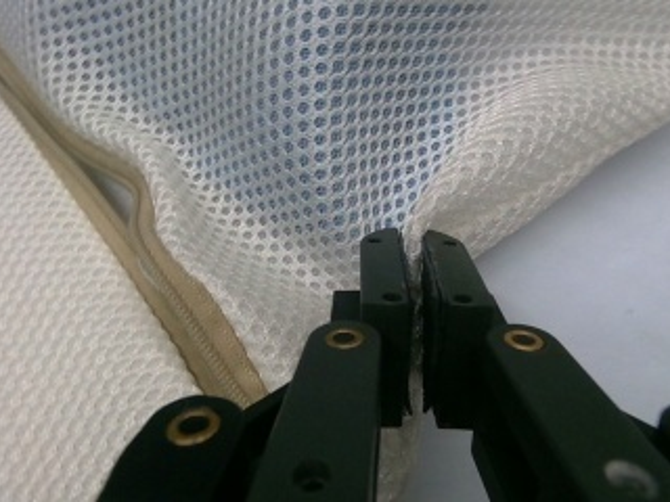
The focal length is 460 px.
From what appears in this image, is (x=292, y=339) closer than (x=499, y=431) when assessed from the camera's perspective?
No

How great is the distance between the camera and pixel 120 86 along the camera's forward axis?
0.145 m

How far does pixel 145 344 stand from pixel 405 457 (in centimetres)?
6.2

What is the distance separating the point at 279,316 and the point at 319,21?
71mm

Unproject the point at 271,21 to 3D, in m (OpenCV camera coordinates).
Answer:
(-0.016, -0.057, 0.114)

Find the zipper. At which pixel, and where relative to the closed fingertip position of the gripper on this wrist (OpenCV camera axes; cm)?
(166,283), offset (-5.8, 0.1, 0.2)

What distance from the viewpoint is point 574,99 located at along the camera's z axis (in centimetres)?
11.2

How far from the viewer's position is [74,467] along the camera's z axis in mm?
96

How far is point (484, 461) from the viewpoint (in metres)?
0.071

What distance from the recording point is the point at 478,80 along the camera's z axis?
0.406 feet

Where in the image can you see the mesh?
(292, 126)

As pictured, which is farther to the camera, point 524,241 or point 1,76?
point 1,76

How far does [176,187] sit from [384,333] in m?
0.083

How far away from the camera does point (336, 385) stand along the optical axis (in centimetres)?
6.1

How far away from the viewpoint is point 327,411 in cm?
5.7

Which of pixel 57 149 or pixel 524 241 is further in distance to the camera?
pixel 57 149

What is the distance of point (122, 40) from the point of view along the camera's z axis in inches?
5.55

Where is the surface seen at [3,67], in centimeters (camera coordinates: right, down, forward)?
(-11.1, -6.1, 16.0)
